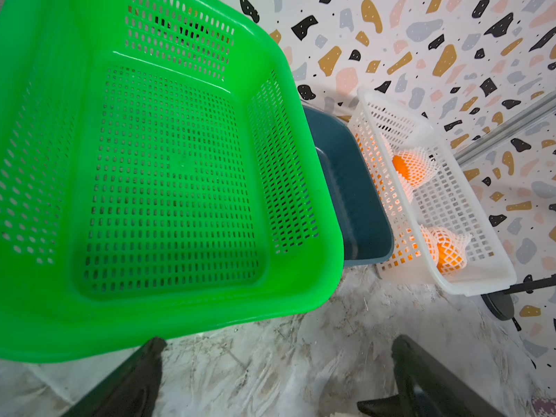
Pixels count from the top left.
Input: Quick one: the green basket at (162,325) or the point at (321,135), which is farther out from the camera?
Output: The point at (321,135) is the farther one.
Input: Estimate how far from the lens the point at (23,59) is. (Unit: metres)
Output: It's about 0.16 metres away.
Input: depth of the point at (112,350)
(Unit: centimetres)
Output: 13 centimetres.
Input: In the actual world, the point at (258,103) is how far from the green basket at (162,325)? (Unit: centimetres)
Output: About 30 centimetres apart.
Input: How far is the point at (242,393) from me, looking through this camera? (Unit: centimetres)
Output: Roughly 22 centimetres.
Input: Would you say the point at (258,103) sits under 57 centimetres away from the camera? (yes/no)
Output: Yes.
